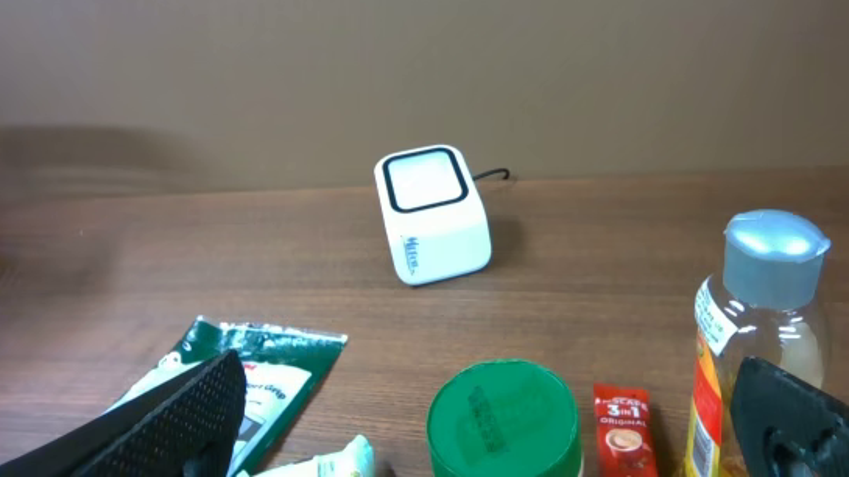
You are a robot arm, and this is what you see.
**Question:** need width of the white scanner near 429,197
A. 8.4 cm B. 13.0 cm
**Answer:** A

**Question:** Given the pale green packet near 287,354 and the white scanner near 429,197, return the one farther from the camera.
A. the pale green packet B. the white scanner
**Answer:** B

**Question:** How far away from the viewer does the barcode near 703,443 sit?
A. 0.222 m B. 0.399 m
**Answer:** A

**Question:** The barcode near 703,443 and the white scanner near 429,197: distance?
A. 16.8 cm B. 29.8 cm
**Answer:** B

